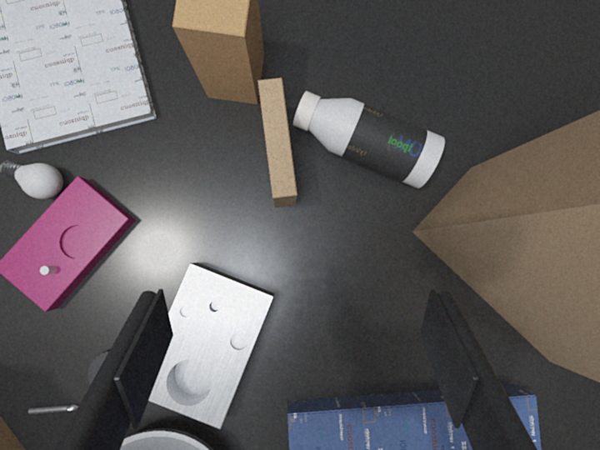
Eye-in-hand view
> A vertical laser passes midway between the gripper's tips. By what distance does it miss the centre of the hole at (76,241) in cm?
18.0 cm
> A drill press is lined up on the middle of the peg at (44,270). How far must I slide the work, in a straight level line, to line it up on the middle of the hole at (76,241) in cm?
2.9 cm
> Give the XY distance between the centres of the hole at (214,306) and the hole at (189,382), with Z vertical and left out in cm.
6.2 cm
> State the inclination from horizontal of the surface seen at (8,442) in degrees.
90 deg
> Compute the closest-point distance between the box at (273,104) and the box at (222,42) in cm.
0.8 cm
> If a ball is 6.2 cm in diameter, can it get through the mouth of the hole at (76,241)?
No
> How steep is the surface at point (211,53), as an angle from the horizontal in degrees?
90 deg
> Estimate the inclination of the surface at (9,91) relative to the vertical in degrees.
90 deg
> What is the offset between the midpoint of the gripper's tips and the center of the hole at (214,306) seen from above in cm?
6.6 cm
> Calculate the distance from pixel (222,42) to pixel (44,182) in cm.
18.8 cm
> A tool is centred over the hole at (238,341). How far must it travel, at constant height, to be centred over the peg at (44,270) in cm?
16.5 cm
